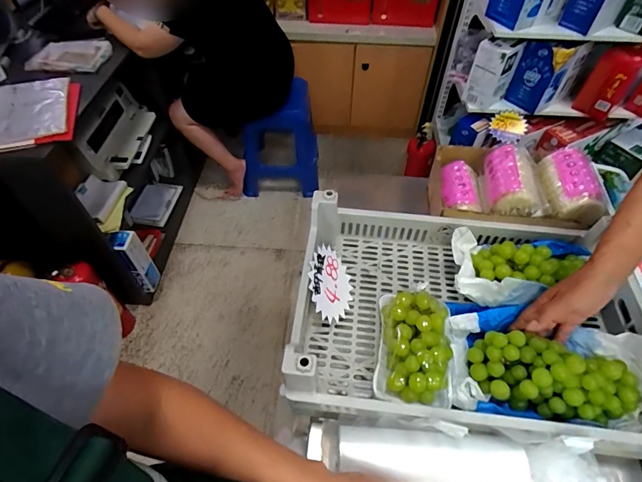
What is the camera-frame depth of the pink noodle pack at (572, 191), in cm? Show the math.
Edges: (559, 148), (587, 226)
Physical size across the view ≈ 16.2 cm
Size in the image = √((587 − 559)² + (226 − 148)²) = 83 px
Focal length ≈ 380 px
Distance = focal length × physical size / size in the image = 380 × 16.2 / 83 = 74.2 cm
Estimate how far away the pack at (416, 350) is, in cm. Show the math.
Edges: (413, 291), (413, 403)
Physical size across the view ≈ 18.3 cm
Size in the image = 403 − 291 = 112 px
Distance = focal length × physical size / size in the image = 380 × 18.3 / 112 = 62.1 cm
